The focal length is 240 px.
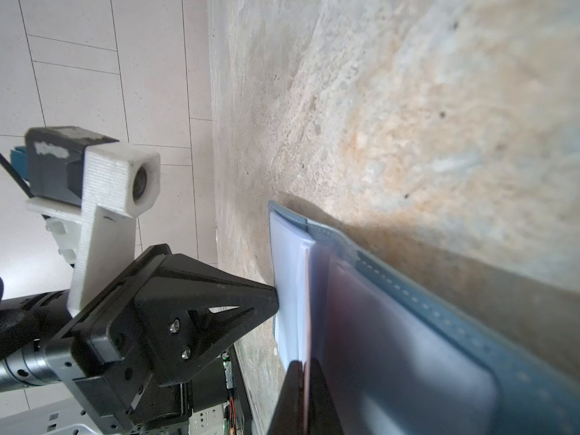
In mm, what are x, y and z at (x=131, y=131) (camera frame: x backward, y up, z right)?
(-543, 169, -335)

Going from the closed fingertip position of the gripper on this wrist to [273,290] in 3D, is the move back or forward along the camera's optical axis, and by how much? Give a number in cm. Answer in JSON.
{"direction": "forward", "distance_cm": 6.8}

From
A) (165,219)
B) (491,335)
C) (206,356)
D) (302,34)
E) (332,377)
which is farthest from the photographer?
(165,219)

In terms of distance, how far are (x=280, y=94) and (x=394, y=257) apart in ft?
0.420

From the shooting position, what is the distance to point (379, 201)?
0.082m

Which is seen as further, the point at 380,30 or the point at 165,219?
the point at 165,219

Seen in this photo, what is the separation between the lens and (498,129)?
0.164 ft

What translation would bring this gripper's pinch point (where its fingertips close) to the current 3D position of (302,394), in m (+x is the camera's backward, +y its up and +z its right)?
(0.019, 0.006, 0.001)

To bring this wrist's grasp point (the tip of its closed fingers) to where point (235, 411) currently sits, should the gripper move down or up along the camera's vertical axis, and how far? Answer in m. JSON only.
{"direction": "down", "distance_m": 0.207}

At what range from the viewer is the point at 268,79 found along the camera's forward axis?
0.605 ft

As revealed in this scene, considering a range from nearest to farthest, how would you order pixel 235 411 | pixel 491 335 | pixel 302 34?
pixel 491 335, pixel 302 34, pixel 235 411

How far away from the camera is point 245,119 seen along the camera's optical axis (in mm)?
256

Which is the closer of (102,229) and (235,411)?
(102,229)

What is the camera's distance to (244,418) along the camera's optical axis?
299mm

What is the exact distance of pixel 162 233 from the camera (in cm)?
60.1

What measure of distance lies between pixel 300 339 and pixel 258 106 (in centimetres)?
17.2

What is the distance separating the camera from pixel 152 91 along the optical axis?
0.544 m

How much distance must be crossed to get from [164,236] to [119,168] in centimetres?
53.9

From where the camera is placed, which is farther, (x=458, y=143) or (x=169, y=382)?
(x=169, y=382)

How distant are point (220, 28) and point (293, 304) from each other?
15.21 inches

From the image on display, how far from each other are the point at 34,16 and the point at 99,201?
0.588 meters

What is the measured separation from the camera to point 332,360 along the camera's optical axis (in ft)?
0.350

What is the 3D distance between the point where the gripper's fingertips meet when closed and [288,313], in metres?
0.050

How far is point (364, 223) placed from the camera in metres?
0.090

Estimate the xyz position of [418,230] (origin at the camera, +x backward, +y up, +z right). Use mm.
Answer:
(-68, -4, 37)

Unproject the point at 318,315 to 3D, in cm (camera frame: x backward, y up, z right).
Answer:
(-11.3, -4.4, 1.4)

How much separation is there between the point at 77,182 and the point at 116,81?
52.8 centimetres
